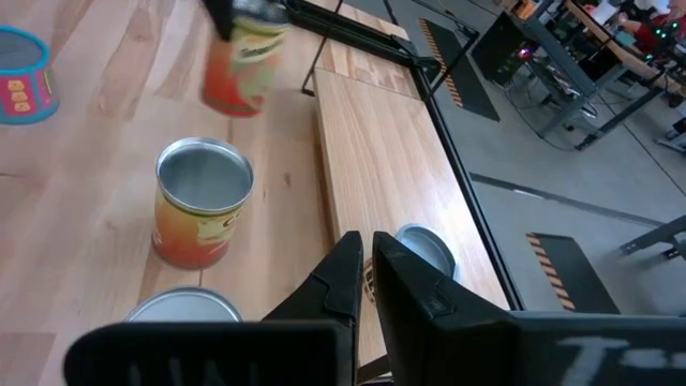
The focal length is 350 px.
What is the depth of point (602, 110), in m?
3.603
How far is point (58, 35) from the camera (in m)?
0.394
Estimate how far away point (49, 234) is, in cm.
27.4
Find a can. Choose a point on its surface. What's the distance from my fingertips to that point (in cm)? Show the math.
Where the fingertips would meet: at (374, 252), depth ≈ 10.9 cm
Can: at (204, 167), depth ≈ 26.2 cm
Ahead = object depth − fingertip depth = 26.2 − 10.9 = 15.3 cm
Right of the fingertips ≈ -11.3 cm
Down from the fingertips ≈ -3.7 cm
Distance = √(ahead² + right² + down²) = √(15.3² + (-11.3)² + (-3.7)²) = 19.4 cm
